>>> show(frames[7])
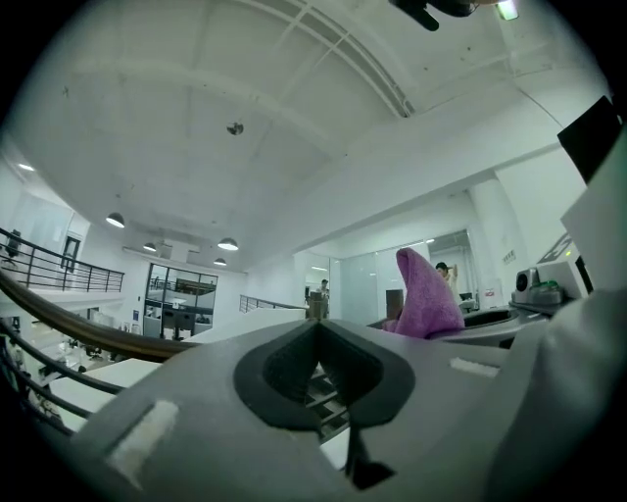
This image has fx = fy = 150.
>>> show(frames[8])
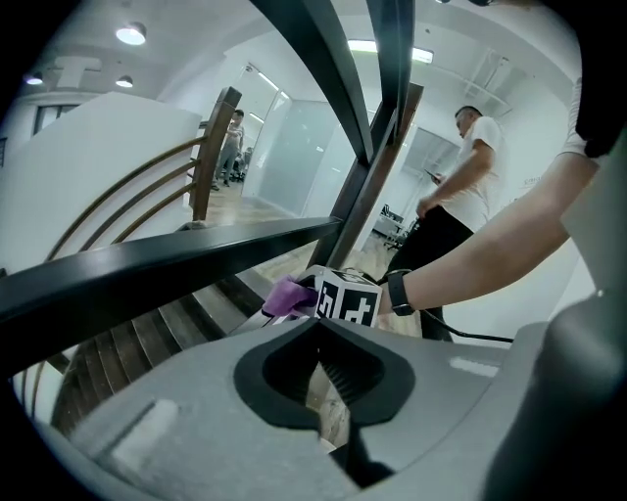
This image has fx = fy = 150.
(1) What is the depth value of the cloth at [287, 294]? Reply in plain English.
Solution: The cloth at [287, 294] sits 29 centimetres from the camera.
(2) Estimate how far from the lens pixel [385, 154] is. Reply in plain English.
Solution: The picture puts pixel [385, 154] at a depth of 48 centimetres.
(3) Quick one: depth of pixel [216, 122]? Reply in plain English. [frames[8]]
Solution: The distance from the camera to pixel [216, 122] comes out to 86 centimetres.
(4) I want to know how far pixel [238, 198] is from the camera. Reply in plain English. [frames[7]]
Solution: The camera is separated from pixel [238, 198] by 359 centimetres.
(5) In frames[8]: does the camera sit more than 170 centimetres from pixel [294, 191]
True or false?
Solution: True
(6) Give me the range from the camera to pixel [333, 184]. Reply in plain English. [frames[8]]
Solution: From the look of it, pixel [333, 184] is 243 centimetres from the camera.
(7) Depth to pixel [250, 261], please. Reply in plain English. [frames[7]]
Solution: The depth at pixel [250, 261] is 564 centimetres.
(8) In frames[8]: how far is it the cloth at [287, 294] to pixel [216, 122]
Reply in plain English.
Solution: Measured point to point, the cloth at [287, 294] and pixel [216, 122] are 146 centimetres apart.
